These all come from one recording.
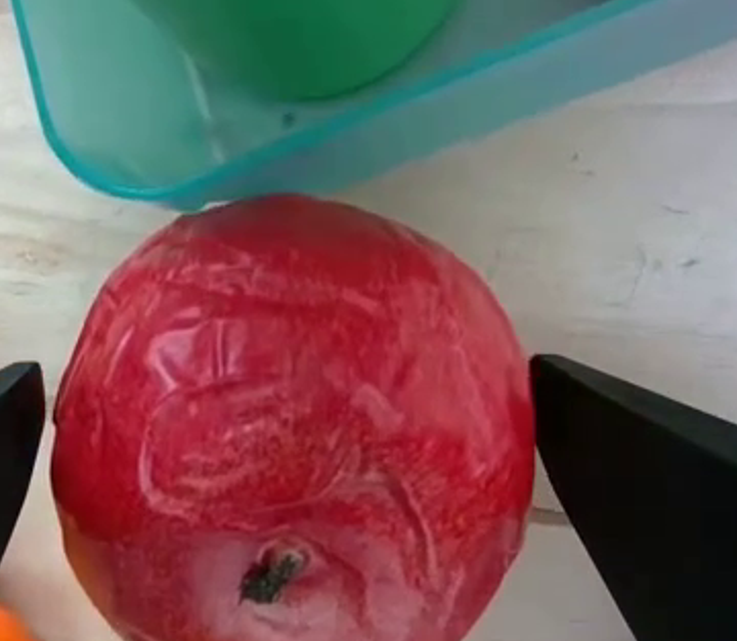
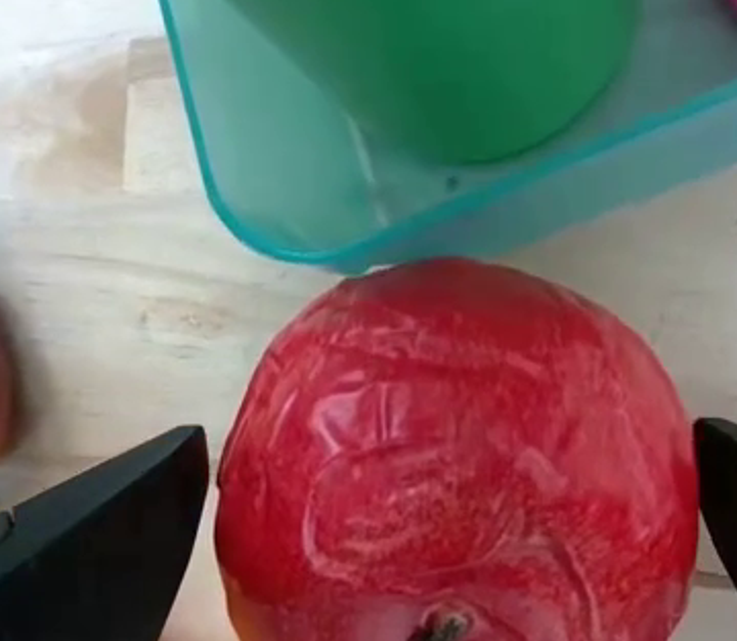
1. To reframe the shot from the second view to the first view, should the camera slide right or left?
Right
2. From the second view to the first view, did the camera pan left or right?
Right
